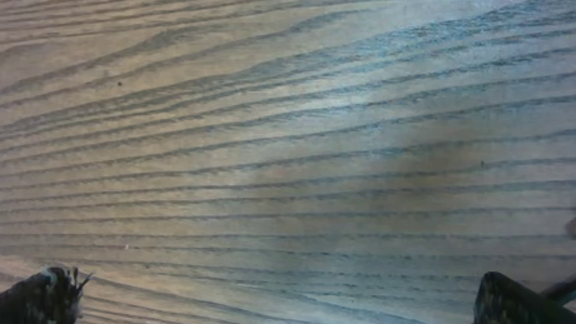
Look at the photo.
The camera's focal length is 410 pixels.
The spot at pixel (183, 75) is how far from the camera? Roughly is fine.
=> 7 inches.
The spot at pixel (55, 180) is how far from the camera? Roughly is fine.
=> 9 inches.
The spot at pixel (58, 94) is how far from the camera? Roughly is fine.
=> 8 inches.
